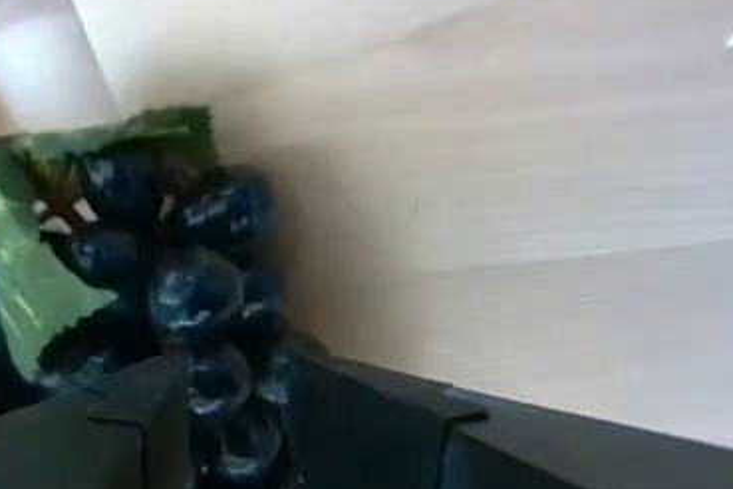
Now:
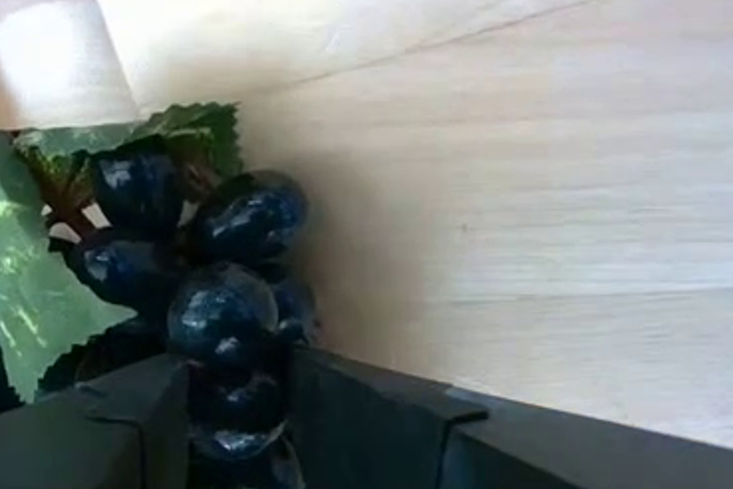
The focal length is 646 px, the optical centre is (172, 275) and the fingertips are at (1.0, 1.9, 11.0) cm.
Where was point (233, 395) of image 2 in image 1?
[204, 365]
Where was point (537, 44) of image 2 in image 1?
[488, 37]
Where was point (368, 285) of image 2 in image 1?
[331, 262]
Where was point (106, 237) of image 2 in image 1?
[93, 230]
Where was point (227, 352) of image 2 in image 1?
[198, 325]
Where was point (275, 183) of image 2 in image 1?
[245, 176]
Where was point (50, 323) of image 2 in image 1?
[43, 306]
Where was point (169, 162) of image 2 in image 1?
[148, 160]
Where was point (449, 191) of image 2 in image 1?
[407, 175]
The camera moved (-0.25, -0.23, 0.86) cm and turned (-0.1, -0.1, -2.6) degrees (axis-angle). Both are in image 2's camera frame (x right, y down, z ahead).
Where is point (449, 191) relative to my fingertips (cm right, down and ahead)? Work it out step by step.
In image 1: (407, 175)
Lens distortion: small
With the camera's turn undone = (407, 175) rotated by (0.1, 0.1, 2.6) degrees = (413, 185)
Disparity in x = 413 − 449 = -36 px
Pixels from centre = 413 − 172 = 241 px
Depth = (focal length × move right − pixels from centre × move ahead) / disparity = (646 × (-0.25) − 241 × 0.86) / (-36) = (-161.5 − 207.26) / (-36) = -368.76 / (-36) = 10.2 cm
Right of the camera = (x − centre x) × depth / focal length = (449 − 172) × 10.2 / 646 = 4.4 cm
Down from the camera = (y − centre y) × depth / focal length = (191 − 275) × 10.2 / 646 = -1.3 cm
Offset = (right, down, depth) − fingertips = (4.4, -1.3, 10.2) − (1.0, 1.9, 11.0) = (3.4, -3.2, -0.8) cm
If I closed now, would that point be between the fingertips? no
